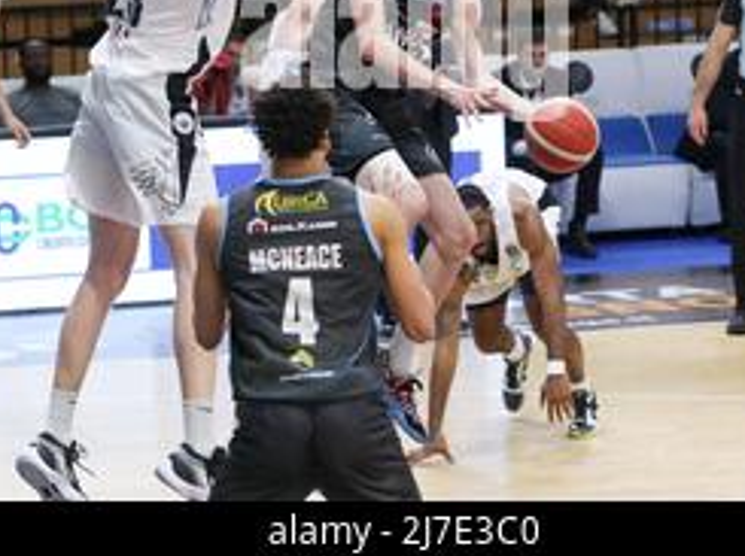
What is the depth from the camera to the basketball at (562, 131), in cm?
1062.5
